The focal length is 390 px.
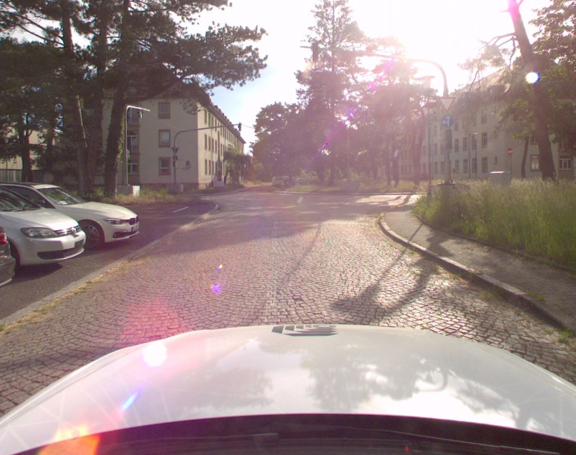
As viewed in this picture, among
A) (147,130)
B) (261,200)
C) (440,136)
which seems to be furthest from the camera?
(440,136)

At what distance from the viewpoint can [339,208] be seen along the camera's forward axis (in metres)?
19.8

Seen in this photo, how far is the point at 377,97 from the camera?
38.3 m

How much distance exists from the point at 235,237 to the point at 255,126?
164 ft

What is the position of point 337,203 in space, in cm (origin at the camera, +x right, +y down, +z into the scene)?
(311, -154, 2422)

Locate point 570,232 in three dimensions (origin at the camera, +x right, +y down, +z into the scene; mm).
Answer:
(4813, 68, 6597)

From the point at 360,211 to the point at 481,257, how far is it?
10.9 m

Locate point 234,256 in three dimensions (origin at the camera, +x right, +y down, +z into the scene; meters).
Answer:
(-1.06, 0.55, 7.99)

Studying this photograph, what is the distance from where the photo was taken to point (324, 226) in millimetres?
12628

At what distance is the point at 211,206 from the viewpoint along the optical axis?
21093mm

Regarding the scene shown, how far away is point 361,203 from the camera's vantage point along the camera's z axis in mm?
23281

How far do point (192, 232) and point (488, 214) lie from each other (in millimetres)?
8236

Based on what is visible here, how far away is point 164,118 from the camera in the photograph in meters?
48.3

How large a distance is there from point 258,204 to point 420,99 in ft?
69.6

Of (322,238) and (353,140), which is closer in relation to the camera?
(322,238)

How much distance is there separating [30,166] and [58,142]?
4097 mm

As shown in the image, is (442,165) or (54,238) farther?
(442,165)

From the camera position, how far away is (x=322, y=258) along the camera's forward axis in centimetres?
770

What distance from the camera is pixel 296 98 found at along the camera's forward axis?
146 ft

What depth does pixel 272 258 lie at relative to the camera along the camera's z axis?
7.61m

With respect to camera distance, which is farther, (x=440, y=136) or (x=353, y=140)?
(x=440, y=136)

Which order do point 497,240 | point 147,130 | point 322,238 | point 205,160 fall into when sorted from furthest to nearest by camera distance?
point 205,160 → point 147,130 → point 322,238 → point 497,240

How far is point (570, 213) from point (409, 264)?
10.0 feet
